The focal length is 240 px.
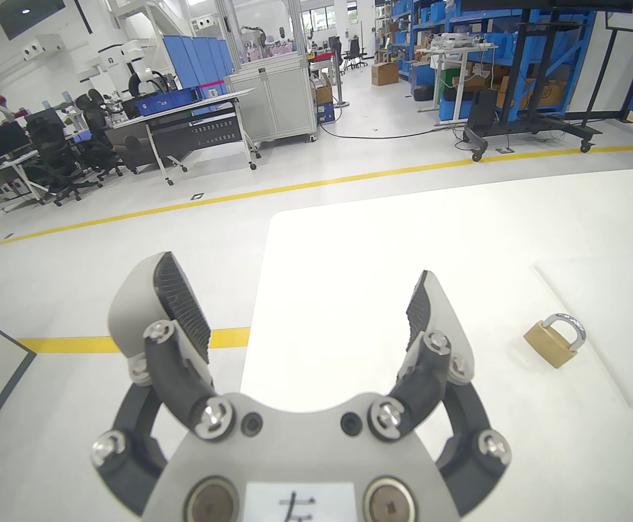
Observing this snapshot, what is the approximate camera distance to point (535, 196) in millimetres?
429

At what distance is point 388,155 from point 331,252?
2.357 metres

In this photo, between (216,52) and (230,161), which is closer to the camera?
(230,161)

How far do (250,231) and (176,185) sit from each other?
159.6 centimetres

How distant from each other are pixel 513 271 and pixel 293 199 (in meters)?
1.808

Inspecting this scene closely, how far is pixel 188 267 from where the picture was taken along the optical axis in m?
1.589

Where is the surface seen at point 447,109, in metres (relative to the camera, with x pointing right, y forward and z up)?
(1.716, 2.781, 1.853)

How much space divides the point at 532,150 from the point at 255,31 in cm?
308.5

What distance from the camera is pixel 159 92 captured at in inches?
106.95

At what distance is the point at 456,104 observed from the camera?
2.617 metres

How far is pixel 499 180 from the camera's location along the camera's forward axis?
1730 millimetres

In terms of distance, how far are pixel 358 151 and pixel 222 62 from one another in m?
5.192

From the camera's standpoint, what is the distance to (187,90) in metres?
2.242

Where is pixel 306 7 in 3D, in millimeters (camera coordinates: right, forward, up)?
(-23, 5382, 6223)

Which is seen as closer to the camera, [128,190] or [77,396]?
[77,396]

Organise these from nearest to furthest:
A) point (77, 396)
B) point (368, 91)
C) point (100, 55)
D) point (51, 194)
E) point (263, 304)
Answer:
point (263, 304) → point (77, 396) → point (100, 55) → point (51, 194) → point (368, 91)

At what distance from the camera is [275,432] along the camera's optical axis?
0.194ft

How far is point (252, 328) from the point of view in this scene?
0.335m

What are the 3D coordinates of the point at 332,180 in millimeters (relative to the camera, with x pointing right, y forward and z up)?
(230, 2173, 743)

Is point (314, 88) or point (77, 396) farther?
point (314, 88)

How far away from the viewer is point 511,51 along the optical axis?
2051mm

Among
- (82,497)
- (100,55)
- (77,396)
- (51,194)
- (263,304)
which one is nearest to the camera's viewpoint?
(263,304)

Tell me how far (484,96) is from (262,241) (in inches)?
86.50
